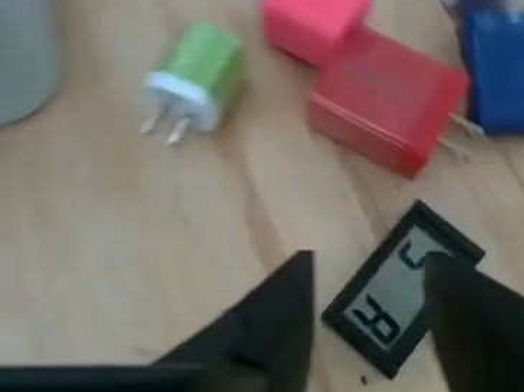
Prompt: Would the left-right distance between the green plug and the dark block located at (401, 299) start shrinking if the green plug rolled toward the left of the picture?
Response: No.

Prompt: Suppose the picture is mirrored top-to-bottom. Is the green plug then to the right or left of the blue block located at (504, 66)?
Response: Left.

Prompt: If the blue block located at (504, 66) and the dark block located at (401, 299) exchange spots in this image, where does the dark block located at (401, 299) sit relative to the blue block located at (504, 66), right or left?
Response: Right.

